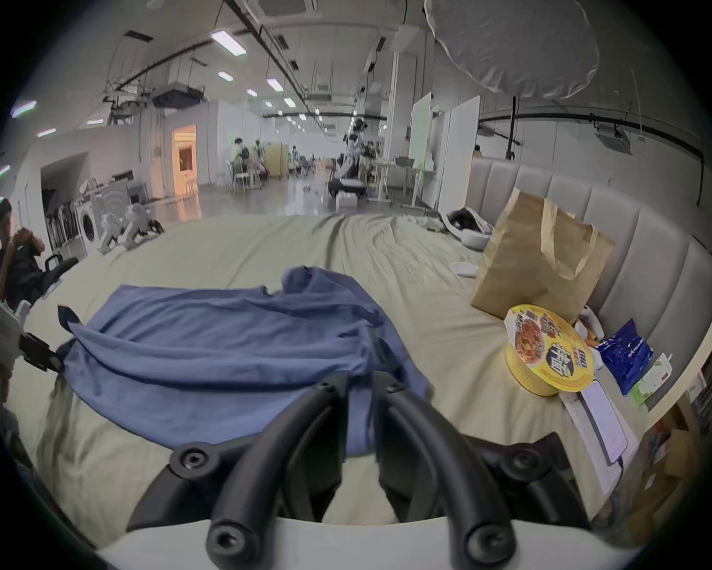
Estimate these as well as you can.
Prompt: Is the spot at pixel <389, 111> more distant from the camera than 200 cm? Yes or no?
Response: yes

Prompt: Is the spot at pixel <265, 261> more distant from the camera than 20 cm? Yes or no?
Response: yes

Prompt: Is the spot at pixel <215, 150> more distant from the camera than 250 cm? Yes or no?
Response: yes

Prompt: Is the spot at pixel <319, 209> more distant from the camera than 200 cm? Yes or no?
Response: yes

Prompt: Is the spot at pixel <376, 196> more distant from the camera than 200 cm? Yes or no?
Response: yes

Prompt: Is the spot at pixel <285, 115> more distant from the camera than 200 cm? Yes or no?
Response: yes

